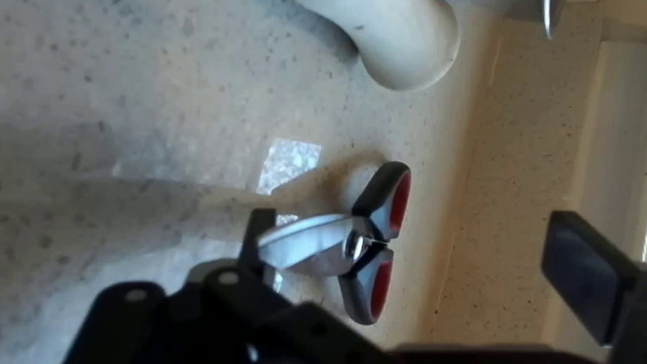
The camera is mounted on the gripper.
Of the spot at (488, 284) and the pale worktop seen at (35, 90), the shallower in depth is the pale worktop seen at (35, 90).
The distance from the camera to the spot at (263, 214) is fifteen centimetres.
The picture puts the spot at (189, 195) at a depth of fifteen centimetres.
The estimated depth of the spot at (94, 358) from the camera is nine centimetres.
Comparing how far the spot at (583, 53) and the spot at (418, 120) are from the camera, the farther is the spot at (583, 53).
